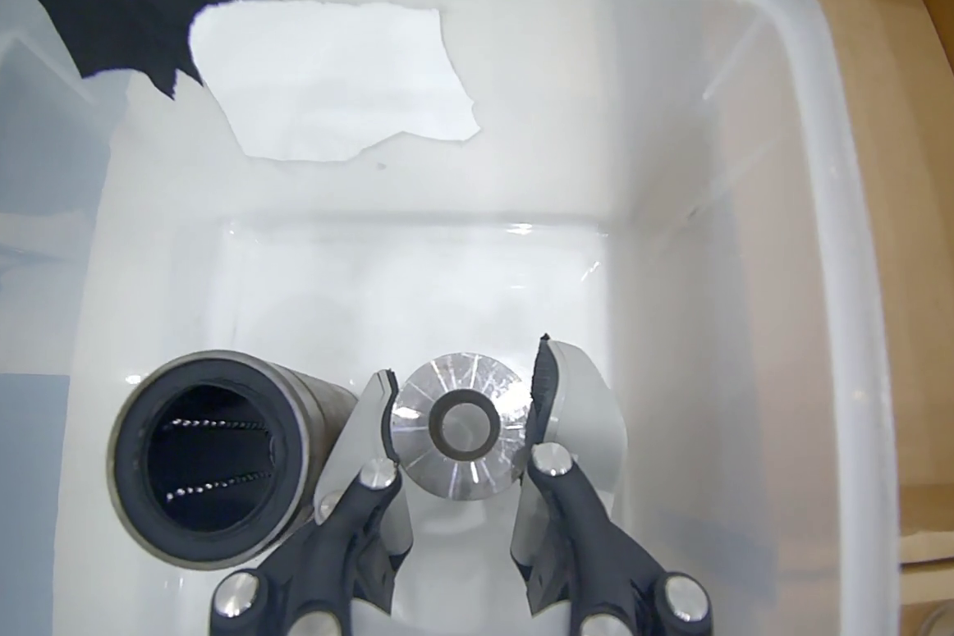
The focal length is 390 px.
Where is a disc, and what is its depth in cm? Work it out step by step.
Pixel: (459, 438)
Endpoints: (451, 499), (465, 352)
Apparent size = √((465 - 451)² + (499 - 352)²) = 148 px
True size ≈ 4.2 cm
Depth = focal length · true size / apparent size = 390 · 4.2 / 148 = 11.1 cm
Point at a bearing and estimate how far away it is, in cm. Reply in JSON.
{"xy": [203, 468], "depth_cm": 10.5}
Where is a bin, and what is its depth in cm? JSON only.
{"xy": [837, 299], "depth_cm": 6.8}
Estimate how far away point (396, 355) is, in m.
0.17
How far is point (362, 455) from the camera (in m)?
0.10
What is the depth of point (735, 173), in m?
0.09
